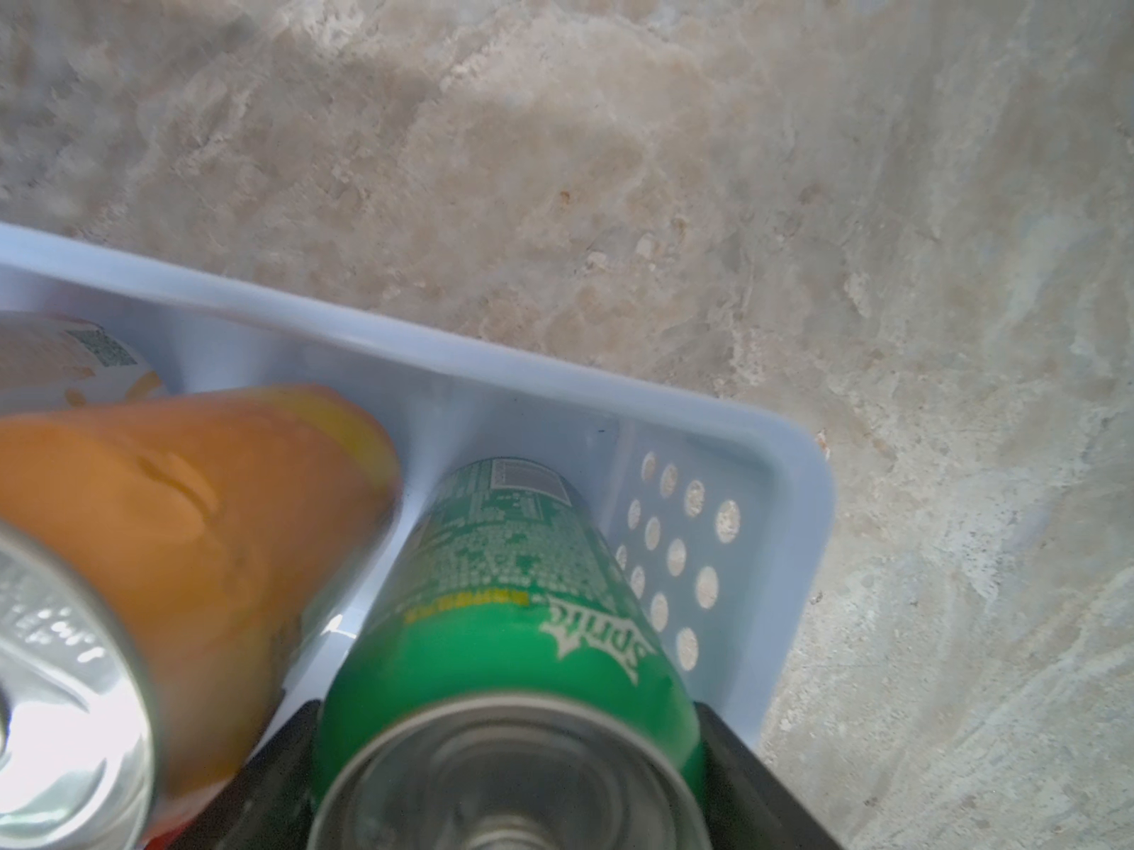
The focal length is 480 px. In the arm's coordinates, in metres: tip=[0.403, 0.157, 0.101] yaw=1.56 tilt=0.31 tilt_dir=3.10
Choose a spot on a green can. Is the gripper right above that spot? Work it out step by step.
Green can: pixel (509, 727)
Where the gripper would land: (501, 556)
Gap right in the picture ≈ 0.000 m
Gap up in the picture ≈ 0.021 m, after correcting for the viewing angle (in raw pixels, the point is below the landing spot)
Picture right, in the arm's axes = (cos(yaw), sin(yaw)) = (cos(1.56), sin(1.56)) = (0.011, 1.000)
Picture up, in the arm's axes = (-sin(yaw), cos(yaw)) = (-1.000, 0.011)
Move = gap right × picture right + gap up × picture up = 0.000 × (0.011, 1.000) + 0.021 × (-1.000, 0.011) = (-0.021, 0.000) m
Goal = tip + move = (0.403, 0.157) + (-0.021, 0.000) = (0.382, 0.157) m
Distance to move = √((-0.021)² + 0.000²) = 0.021 m
Lined up (within 0.02 m)? 0.021 ≥ 0.02, so no
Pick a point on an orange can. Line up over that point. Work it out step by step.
Orange can: pixel (207, 503)
Where the gripper would land: (501, 556)
Gap right in the picture ≈ -0.048 m
Gap up in the picture ≈ 0.044 m
Picture right, in the arm's axes = (cos(yaw), sin(yaw)) = (cos(1.56), sin(1.56)) = (0.011, 1.000)
Picture up, in the arm's axes = (-sin(yaw), cos(yaw)) = (-1.000, 0.011)
Move = gap right × picture right + gap up × picture up = -0.048 × (0.011, 1.000) + 0.044 × (-1.000, 0.011) = (-0.045, -0.048) m
Goal = tip + move = (0.403, 0.157) + (-0.045, -0.048) = (0.358, 0.109) m
Distance to move = √((-0.045)² + (-0.048)²) = 0.066 m
Already lined up (within 0.02 m)? 0.066 ≥ 0.02, so no
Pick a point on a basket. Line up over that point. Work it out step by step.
Basket: pixel (685, 506)
Where the gripper would land: (501, 556)
Gap right in the picture ≈ 0.047 m
Gap up in the picture ≈ 0.033 m
Picture right, in the arm's axes = (cos(yaw), sin(yaw)) = (cos(1.56), sin(1.56)) = (0.011, 1.000)
Picture up, in the arm's axes = (-sin(yaw), cos(yaw)) = (-1.000, 0.011)
Move = gap right × picture right + gap up × picture up = 0.047 × (0.011, 1.000) + 0.033 × (-1.000, 0.011) = (-0.032, 0.047) m
Goal = tip + move = (0.403, 0.157) + (-0.032, 0.047) = (0.371, 0.204) m
Distance to move = √((-0.032)² + 0.047²) = 0.057 m
Already lined up (within 0.02 m)? 0.057 ≥ 0.02, so no
